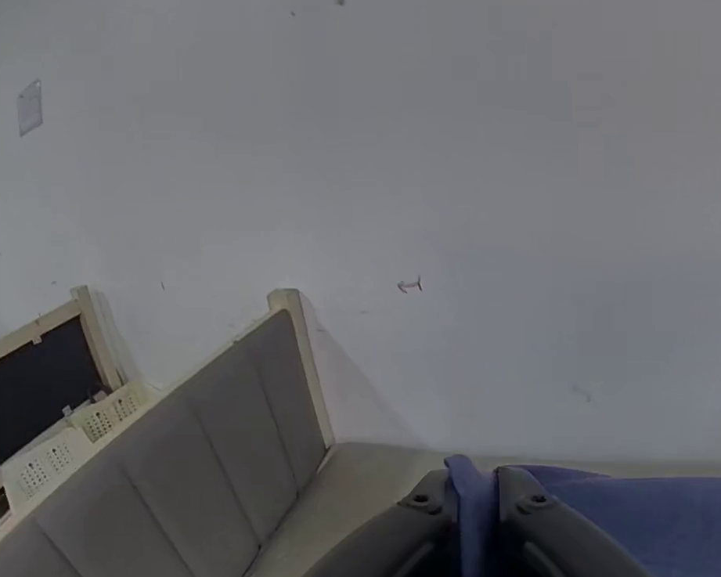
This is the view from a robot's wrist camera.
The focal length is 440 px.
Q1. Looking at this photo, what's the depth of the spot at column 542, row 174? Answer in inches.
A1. 26.3 inches

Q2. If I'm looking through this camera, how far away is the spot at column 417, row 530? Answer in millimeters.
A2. 77 millimeters

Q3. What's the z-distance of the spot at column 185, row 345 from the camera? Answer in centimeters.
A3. 121.5 centimeters

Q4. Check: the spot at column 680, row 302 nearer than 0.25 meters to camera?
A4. no

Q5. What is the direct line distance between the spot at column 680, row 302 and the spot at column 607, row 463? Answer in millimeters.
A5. 388 millimeters

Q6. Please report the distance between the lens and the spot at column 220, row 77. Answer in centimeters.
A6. 87.3 centimeters

